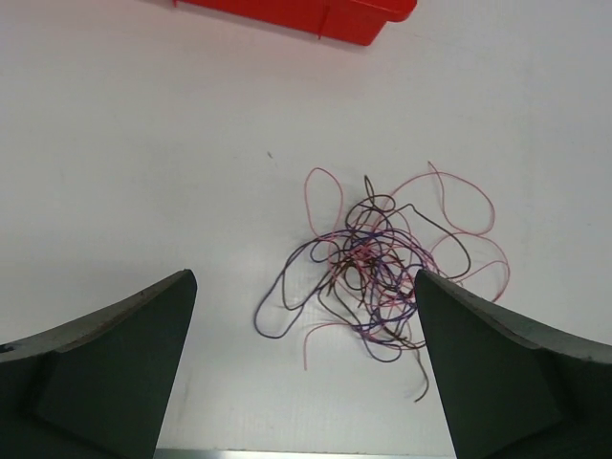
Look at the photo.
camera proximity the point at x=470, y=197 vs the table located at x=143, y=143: The table located at x=143, y=143
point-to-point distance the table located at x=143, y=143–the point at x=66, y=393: 32 centimetres
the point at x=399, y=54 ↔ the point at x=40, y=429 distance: 45 centimetres
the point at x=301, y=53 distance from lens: 39 centimetres
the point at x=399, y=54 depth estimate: 41 centimetres
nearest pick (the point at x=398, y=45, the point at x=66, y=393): The point at x=66, y=393
